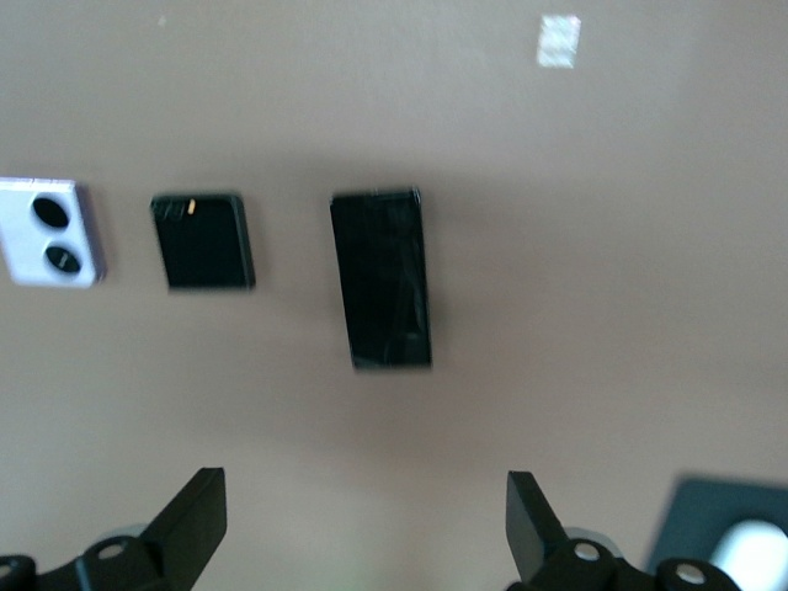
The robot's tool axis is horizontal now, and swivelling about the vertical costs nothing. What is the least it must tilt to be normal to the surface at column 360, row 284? 89°
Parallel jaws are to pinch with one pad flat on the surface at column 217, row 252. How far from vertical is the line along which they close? 1°
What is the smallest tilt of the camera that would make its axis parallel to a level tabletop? 67°
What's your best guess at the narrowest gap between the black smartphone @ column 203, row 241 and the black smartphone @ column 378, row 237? 72 millimeters
